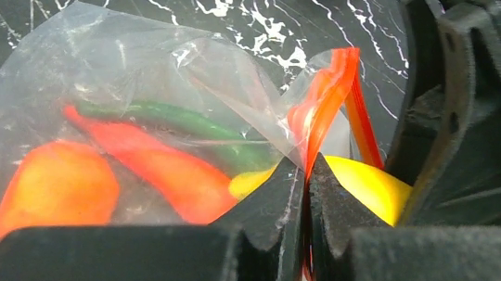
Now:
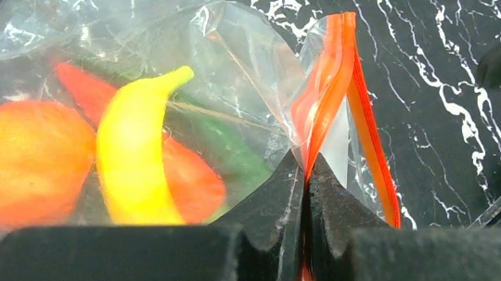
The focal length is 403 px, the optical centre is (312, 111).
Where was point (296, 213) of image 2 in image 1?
on the gripper
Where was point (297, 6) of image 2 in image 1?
[281, 38]
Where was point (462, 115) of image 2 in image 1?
hidden
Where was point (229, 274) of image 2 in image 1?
on the gripper
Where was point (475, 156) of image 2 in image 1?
hidden
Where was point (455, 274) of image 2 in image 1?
on the gripper
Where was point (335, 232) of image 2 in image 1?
on the gripper
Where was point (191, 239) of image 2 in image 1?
on the gripper
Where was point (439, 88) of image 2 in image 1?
hidden
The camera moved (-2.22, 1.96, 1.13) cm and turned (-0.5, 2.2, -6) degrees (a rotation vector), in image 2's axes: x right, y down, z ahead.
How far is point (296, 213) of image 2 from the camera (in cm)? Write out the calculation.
In image 1: it moves with the camera, so can't triangulate
Depth by eye ≈ 9.5 cm
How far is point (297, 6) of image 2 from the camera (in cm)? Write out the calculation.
In image 1: (281, 38)
Lens distortion: small
Corrected for the turn = (281, 38) rotated by (0.5, -2.2, 6) degrees = (273, 30)
Parallax in x = 273 − 297 = -24 px
Pixels from centre = 273 − 312 = -39 px
Depth = (focal length × move right − pixels from centre × move ahead) / parallax = (403 × (-2.22) − (-39) × 1.13) / (-24) = (-894.66 − (-44.07)) / (-24) = -850.59 / (-24) = 35.4 cm
